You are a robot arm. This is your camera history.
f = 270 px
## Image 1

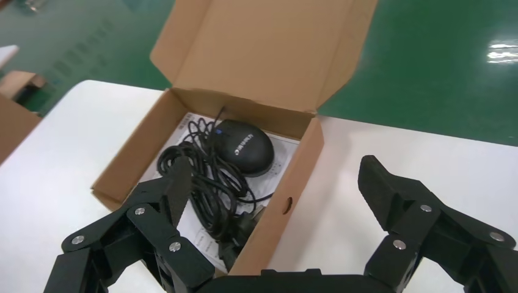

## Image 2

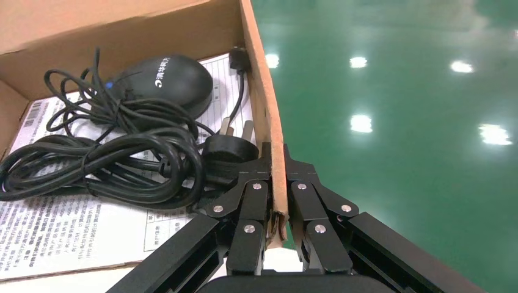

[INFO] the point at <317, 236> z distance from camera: 84 mm
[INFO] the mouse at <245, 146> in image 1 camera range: 284 mm
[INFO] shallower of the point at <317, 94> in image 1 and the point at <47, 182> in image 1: the point at <317, 94> in image 1
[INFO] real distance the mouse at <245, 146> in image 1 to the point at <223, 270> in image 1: 126 mm
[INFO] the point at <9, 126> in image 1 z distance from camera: 977 mm
